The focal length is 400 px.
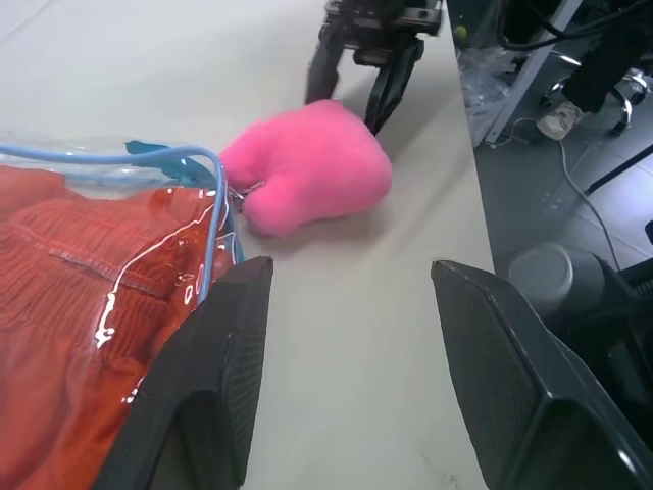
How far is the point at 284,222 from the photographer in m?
0.234

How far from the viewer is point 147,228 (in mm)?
208

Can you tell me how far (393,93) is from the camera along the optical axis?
28.3 centimetres

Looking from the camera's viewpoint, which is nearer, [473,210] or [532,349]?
[532,349]

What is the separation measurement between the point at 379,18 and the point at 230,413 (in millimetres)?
278

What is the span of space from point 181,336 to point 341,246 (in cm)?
20.1

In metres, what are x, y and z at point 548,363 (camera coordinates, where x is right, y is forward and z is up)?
(0.034, 0.061, -0.018)

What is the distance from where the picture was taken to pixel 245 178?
0.821 ft

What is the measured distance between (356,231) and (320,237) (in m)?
0.025

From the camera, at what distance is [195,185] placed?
0.247 meters

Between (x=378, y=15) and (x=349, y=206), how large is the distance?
0.133 m

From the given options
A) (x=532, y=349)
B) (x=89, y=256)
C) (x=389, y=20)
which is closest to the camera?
(x=532, y=349)

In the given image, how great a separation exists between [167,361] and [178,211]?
17.2 centimetres

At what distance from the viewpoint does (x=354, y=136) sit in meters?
0.239

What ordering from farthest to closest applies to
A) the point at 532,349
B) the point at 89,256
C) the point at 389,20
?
the point at 389,20, the point at 89,256, the point at 532,349

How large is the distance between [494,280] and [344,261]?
17.9 cm

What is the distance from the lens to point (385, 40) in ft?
0.920

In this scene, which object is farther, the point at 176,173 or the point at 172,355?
the point at 176,173

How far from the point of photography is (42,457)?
0.160m

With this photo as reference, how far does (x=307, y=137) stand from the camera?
0.237m

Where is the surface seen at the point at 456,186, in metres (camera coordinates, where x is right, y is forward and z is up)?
(0.099, 0.308, 0.046)

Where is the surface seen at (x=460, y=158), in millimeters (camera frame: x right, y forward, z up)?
(108, 325, 71)
